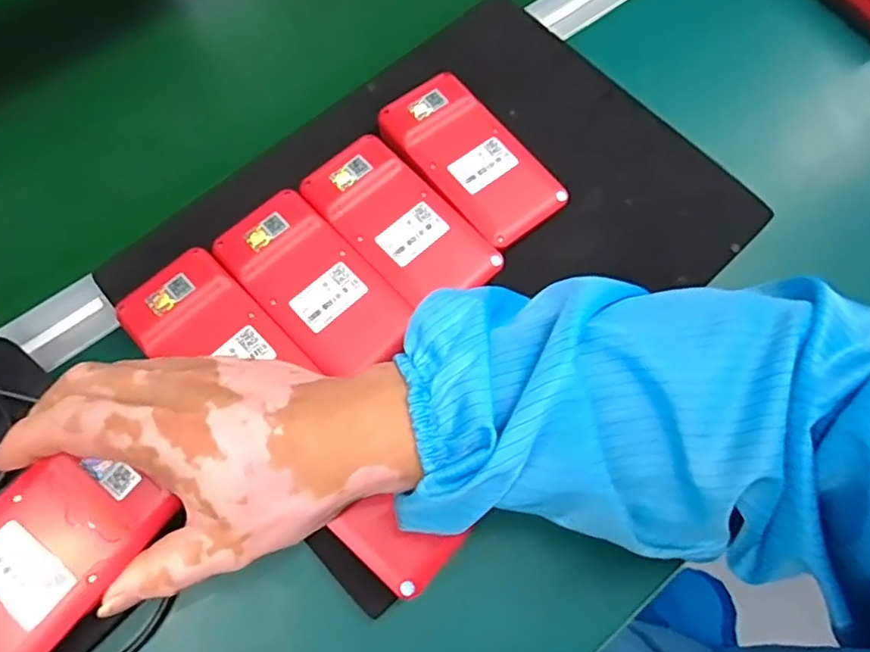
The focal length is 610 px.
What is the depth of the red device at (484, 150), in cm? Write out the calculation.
Endpoints: (407, 93), (539, 225)
Physical size: about 11.7 cm
Size in the image = sqrt((539 - 407)^2 + (225 - 93)^2) = 187 px
Distance from the camera = focal length * physical size / size in the image = 610 * 11.7 / 187 = 38.2 cm
